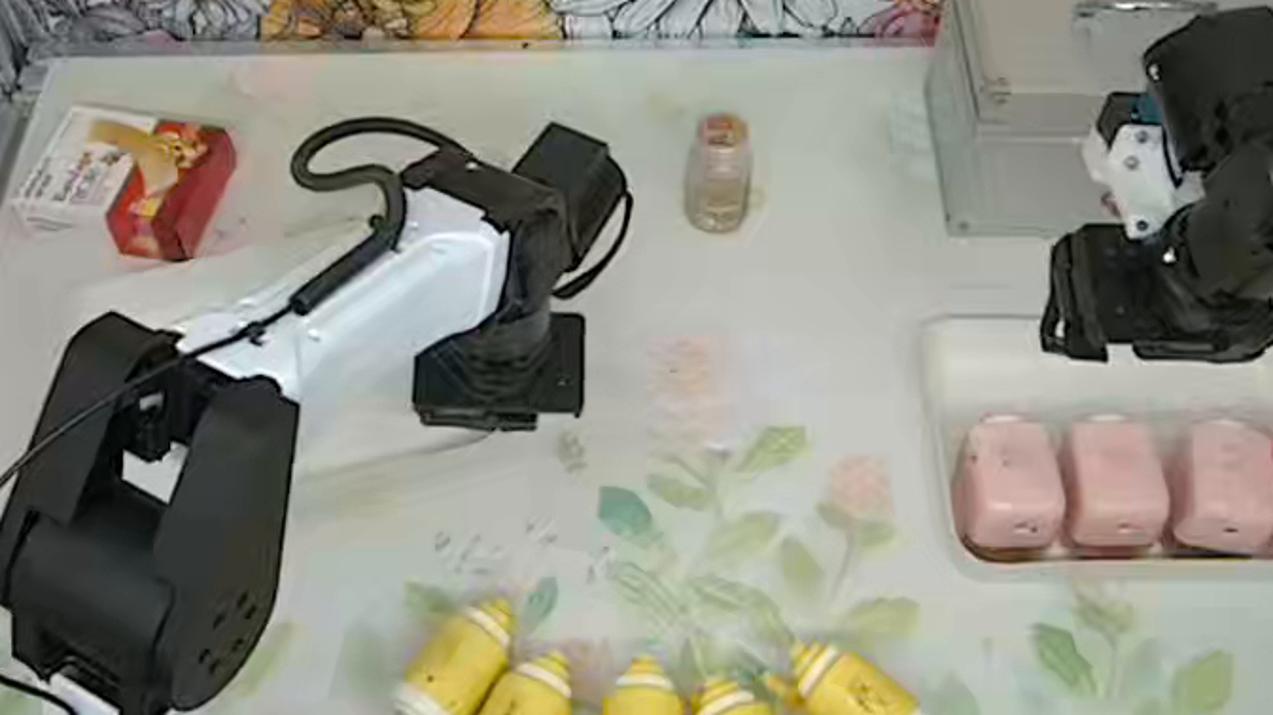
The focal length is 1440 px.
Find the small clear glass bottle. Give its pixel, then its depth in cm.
(719, 152), 105.6 cm
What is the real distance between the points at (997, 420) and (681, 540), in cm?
22.1
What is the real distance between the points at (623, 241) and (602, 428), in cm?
22.1
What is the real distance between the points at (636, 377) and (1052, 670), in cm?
33.3
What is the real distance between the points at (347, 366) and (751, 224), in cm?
56.1
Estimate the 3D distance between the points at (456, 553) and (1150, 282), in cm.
47.7
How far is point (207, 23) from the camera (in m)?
1.263
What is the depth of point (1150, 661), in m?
0.903
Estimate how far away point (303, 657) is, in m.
0.893
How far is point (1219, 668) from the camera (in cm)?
89.7
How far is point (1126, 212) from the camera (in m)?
0.756
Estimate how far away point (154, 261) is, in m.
1.085
